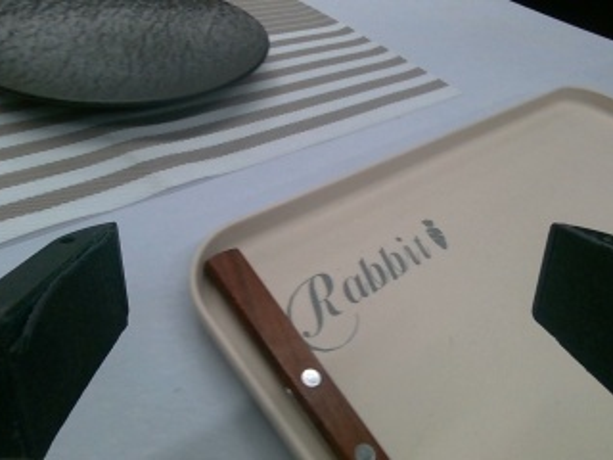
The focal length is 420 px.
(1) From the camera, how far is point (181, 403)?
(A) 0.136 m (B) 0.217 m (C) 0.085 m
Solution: A
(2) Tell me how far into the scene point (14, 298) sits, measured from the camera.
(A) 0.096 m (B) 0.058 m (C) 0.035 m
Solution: B
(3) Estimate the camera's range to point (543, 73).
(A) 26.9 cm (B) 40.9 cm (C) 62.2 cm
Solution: B
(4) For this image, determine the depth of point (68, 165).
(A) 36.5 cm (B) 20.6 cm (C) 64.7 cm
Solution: B
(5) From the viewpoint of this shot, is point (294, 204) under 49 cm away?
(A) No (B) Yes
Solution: B
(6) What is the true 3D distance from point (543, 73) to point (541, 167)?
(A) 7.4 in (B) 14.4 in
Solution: A
